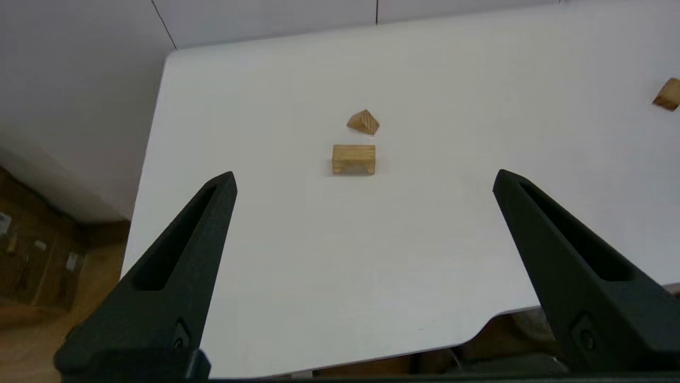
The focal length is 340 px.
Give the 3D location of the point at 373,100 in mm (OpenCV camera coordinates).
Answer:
(48, -158, 569)

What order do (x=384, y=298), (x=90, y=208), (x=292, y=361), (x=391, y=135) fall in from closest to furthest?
(x=292, y=361)
(x=384, y=298)
(x=391, y=135)
(x=90, y=208)

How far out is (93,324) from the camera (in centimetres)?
6.6

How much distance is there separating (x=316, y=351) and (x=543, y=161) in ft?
1.333

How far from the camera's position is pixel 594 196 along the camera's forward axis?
1.519 feet

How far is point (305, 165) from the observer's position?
19.82 inches

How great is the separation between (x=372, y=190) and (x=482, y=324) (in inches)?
8.40

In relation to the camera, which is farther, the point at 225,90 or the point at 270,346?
the point at 225,90

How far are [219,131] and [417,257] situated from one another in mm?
362

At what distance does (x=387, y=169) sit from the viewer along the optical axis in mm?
496

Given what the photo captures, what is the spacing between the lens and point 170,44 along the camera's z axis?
0.656 metres

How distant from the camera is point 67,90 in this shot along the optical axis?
0.712 m

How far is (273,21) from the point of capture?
64.8 centimetres

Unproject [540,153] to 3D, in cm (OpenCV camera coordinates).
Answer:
(28.8, -6.2, 50.3)

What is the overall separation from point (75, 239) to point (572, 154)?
1459 millimetres

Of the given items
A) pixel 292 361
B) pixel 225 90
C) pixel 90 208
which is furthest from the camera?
pixel 90 208

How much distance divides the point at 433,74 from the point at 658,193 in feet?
1.215

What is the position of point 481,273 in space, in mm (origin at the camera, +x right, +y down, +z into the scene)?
(164, 93, 411)

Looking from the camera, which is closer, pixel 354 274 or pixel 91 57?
pixel 354 274

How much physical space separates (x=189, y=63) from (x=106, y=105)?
0.274 m

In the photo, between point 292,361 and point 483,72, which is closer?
point 292,361

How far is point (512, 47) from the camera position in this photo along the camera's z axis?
0.634 metres

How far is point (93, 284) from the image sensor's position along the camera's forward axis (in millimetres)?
1159
